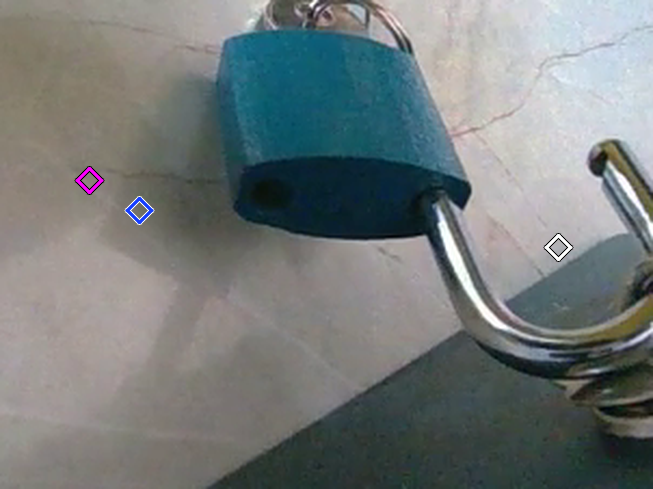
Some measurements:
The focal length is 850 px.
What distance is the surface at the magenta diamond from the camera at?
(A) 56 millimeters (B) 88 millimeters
B

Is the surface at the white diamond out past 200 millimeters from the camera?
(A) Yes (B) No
B

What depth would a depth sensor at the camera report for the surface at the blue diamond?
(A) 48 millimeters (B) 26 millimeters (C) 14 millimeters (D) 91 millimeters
D

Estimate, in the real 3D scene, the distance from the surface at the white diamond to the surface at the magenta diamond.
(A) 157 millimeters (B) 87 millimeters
B

